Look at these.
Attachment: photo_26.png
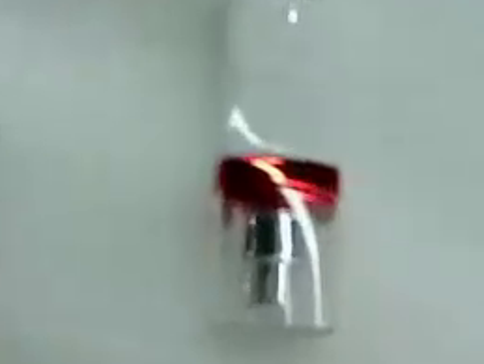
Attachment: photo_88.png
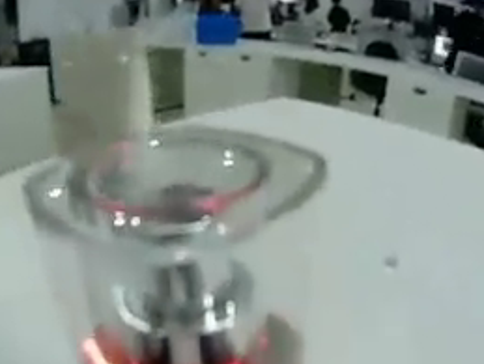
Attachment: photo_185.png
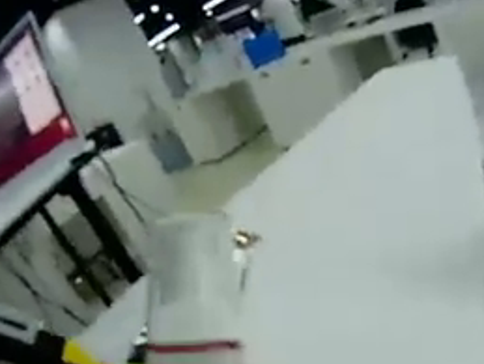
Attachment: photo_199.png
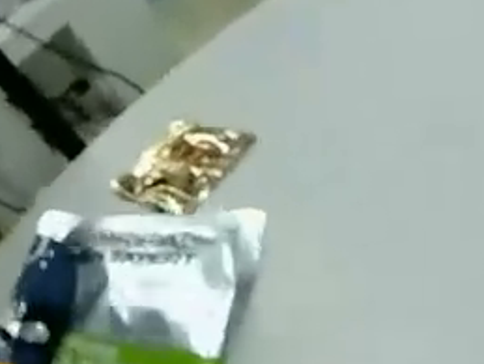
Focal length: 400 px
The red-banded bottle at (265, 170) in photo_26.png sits 109 mm from the camera.
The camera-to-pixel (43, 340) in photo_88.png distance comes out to 219 mm.
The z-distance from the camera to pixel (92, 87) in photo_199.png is 1765 mm.
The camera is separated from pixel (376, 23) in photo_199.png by 249 mm.
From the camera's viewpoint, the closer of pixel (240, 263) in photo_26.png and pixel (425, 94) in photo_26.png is pixel (240, 263) in photo_26.png.
